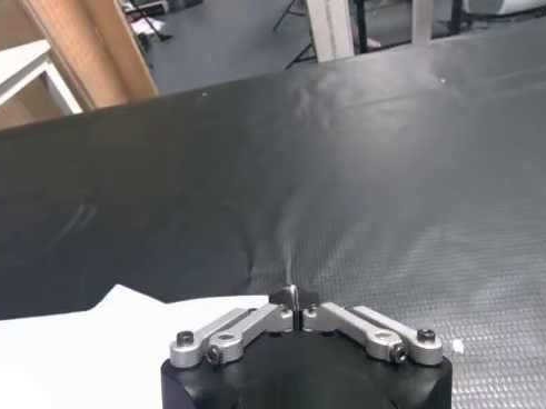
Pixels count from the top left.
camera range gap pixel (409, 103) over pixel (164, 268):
7.7 centimetres
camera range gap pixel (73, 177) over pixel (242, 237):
13.5 centimetres
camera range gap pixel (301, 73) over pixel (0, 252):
11.3 centimetres
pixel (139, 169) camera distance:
39.4 centimetres
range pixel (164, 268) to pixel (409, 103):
27.3 centimetres
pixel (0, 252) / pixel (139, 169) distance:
15.2 centimetres
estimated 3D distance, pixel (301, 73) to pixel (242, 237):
26.6 centimetres
